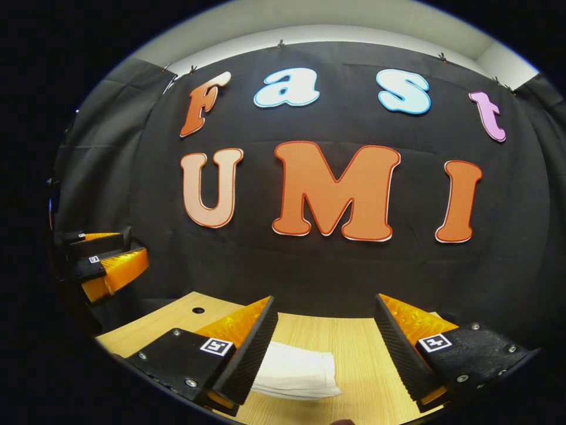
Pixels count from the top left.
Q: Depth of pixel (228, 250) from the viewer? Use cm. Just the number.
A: 62.5
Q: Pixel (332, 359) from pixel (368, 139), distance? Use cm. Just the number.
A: 73.2
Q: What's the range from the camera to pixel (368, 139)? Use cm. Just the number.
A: 46.8
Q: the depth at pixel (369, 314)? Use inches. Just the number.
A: 21.4
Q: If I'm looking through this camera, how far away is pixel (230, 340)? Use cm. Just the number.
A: 8.1
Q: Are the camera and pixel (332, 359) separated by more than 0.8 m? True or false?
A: false
